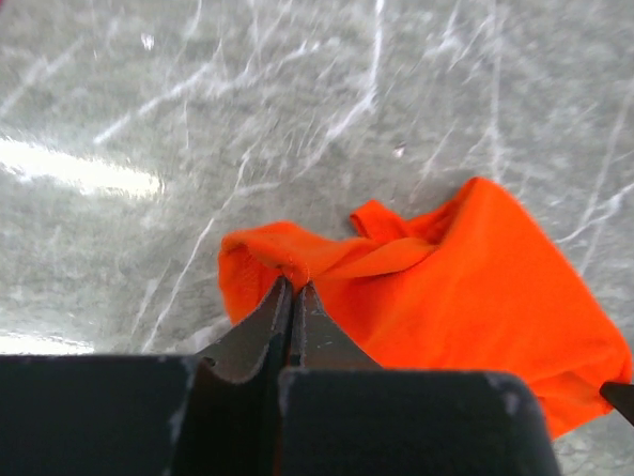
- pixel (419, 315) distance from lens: 275 mm
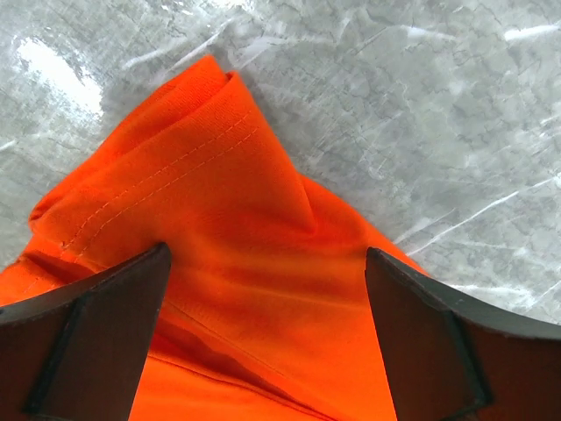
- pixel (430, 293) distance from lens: 93 mm
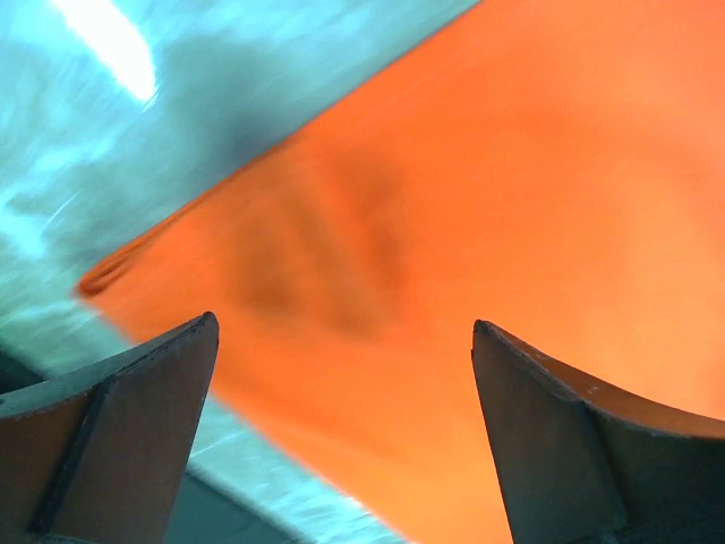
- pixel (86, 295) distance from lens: 204 mm
